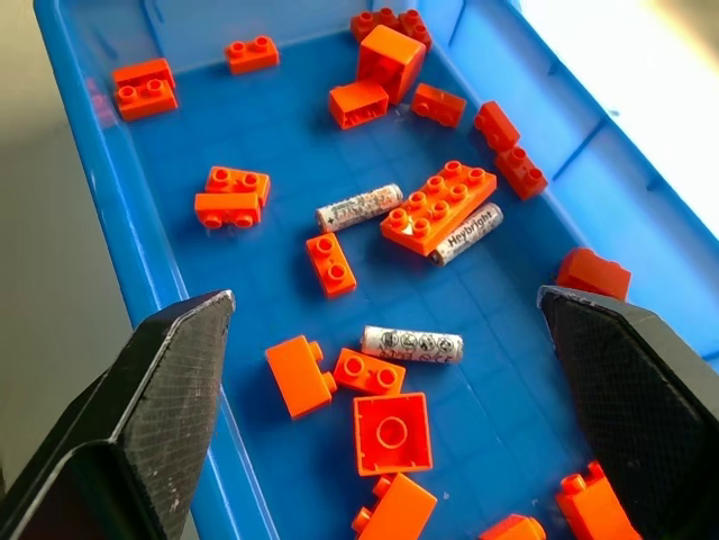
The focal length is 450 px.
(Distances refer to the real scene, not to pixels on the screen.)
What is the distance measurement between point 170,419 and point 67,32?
21.1 cm

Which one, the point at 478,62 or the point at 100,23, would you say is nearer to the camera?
the point at 100,23

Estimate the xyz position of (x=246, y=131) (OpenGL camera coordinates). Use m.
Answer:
(-0.060, 0.078, -0.249)

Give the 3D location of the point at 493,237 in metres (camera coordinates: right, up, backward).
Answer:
(0.073, 0.017, -0.233)

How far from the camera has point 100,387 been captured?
62mm

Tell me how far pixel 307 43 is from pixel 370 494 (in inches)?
10.14

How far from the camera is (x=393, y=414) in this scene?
17.9 centimetres

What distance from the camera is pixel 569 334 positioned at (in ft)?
0.291

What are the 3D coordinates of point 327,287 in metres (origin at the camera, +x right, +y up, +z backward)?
(-0.012, -0.008, -0.206)

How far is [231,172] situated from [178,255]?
5.0cm

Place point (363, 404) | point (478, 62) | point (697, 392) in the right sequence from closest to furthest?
1. point (697, 392)
2. point (363, 404)
3. point (478, 62)

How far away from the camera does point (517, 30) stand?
23.1cm

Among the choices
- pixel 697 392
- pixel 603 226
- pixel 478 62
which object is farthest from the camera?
pixel 478 62

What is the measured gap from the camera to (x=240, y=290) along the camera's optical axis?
0.689 feet

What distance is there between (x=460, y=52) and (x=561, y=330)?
0.771 ft

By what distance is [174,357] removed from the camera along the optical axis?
71 mm

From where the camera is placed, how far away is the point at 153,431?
2.48 inches

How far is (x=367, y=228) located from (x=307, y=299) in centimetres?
5.0

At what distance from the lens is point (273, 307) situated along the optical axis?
0.208 m

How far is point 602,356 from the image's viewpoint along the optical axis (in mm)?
77

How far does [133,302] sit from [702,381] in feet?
0.486

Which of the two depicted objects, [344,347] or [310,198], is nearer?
[344,347]

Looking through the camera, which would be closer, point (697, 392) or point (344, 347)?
point (697, 392)
